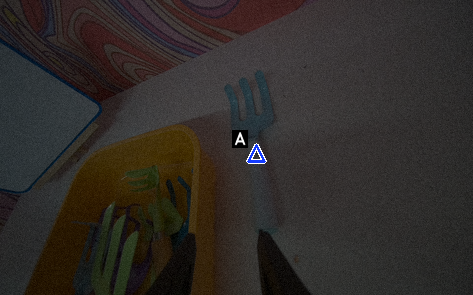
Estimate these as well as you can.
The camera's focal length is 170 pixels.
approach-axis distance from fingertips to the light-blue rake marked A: 124 mm
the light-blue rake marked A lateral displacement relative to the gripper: Right by 31 mm
